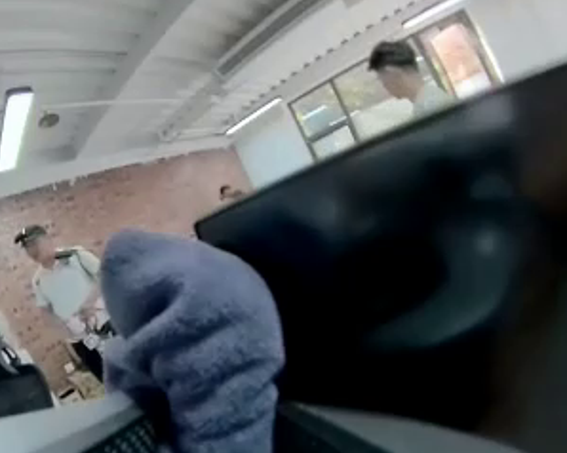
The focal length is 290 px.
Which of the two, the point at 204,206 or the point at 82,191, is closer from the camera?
the point at 82,191

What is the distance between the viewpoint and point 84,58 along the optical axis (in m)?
1.912

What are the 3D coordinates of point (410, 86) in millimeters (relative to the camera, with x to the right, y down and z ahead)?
(522, -556, 1106)

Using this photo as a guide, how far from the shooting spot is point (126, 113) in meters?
3.191

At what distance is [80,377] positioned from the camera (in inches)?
98.66

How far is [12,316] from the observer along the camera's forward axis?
2.191m

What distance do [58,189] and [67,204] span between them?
0.245 meters

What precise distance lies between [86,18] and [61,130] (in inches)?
69.36

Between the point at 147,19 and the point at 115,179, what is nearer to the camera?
the point at 147,19

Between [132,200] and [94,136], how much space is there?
1184mm

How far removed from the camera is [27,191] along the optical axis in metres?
2.656

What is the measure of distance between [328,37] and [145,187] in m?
3.694

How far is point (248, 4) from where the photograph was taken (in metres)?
2.454

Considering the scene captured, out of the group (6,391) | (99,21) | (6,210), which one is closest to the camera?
(6,391)

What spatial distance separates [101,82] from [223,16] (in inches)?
54.72

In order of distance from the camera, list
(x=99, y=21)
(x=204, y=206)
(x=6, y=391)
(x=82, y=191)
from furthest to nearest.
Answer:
1. (x=204, y=206)
2. (x=82, y=191)
3. (x=99, y=21)
4. (x=6, y=391)

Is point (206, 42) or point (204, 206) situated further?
point (204, 206)

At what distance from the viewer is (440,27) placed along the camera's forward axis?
4.206m

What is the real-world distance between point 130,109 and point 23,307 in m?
2.783

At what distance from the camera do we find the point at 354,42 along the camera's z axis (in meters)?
4.518

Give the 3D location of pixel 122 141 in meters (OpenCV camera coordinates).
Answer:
(-2.444, -1.381, 3.940)

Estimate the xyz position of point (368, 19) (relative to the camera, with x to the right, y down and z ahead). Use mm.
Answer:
(1423, -3148, 4022)

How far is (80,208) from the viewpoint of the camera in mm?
3231
